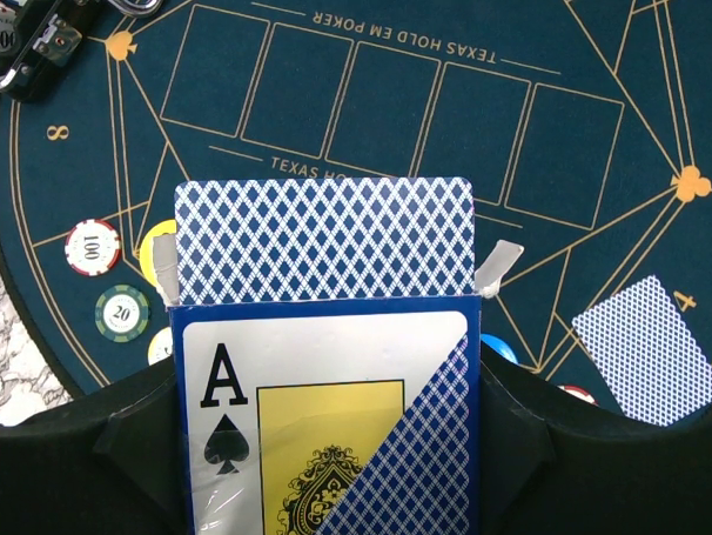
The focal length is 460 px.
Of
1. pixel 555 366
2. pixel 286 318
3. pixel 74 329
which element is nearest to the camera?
pixel 286 318

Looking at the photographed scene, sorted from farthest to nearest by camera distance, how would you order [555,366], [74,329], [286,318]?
1. [74,329]
2. [555,366]
3. [286,318]

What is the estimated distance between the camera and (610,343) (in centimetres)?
29.4

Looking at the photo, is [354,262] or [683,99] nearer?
[354,262]

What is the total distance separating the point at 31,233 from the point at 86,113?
9.7 cm

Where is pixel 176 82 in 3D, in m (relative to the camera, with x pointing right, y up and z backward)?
(-0.130, 0.134, -0.335)

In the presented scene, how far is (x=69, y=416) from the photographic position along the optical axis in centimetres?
7.4

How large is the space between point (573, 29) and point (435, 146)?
0.12m

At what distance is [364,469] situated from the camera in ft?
0.31

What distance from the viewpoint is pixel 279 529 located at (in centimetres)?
9.5

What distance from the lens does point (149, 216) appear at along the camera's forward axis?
329 mm

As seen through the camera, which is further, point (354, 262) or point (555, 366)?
point (555, 366)

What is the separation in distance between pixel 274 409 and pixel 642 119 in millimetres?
321

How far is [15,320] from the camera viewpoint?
13.27 inches

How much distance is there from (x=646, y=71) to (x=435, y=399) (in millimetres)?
318

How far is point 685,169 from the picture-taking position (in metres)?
0.30

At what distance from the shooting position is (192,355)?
0.09m

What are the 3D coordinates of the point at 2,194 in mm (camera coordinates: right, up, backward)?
(-261, 54, -341)

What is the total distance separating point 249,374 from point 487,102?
28.0 centimetres

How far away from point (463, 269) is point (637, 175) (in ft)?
0.88

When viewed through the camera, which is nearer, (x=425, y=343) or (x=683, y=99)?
(x=425, y=343)

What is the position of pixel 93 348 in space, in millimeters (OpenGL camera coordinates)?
(-186, -57, -325)

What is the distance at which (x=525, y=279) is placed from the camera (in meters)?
0.30
